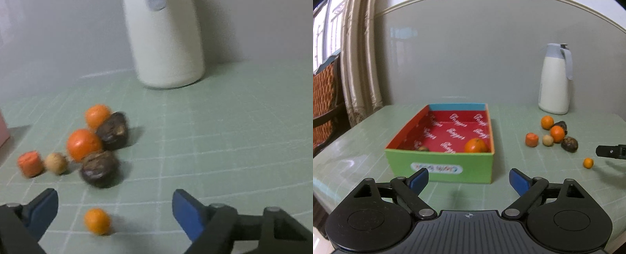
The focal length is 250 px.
**I wonder if the small orange at (97, 221) is further away from the camera than point (233, 56). Write 1 for yes and 0 for no.**
0

**Checking: how far is point (85, 235) from my camera right now?**
Close to 0.190 m.

**which one is more distant point (156, 58) or point (15, 235)**
I'd go with point (156, 58).

**Tell me the distance between point (233, 56) and the small orange at (97, 221).**
I get 0.473 m.

**Is point (309, 51) less than 0.87 m from the camera? Write 1 for yes and 0 for no.**
1

**What's the range from the camera to point (66, 26)?**
It's about 0.527 m away.

